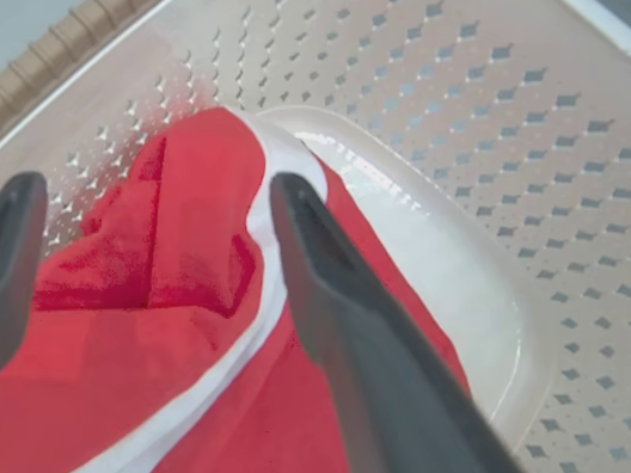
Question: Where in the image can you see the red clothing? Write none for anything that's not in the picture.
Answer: (153, 308)

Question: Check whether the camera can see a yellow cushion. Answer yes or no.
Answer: No

